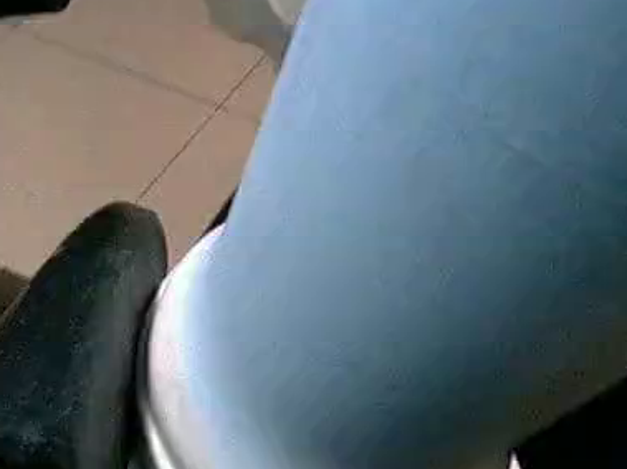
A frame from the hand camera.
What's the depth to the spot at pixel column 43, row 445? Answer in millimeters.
Roughly 61 mm.

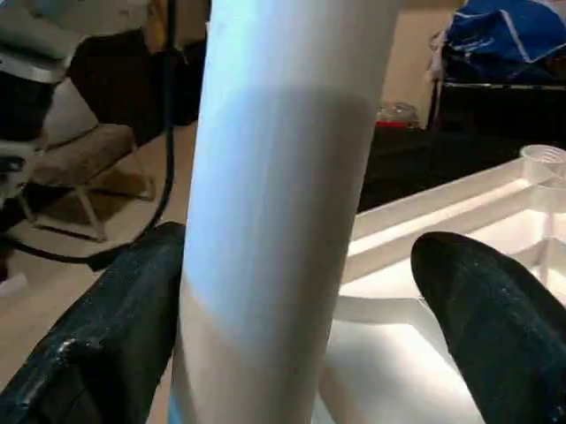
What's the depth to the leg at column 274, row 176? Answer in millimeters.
Roughly 63 mm.

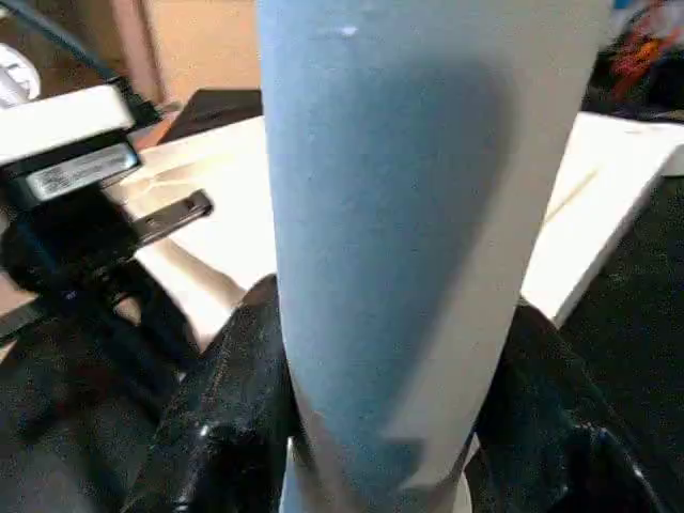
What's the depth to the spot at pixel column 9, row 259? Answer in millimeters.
Roughly 174 mm.

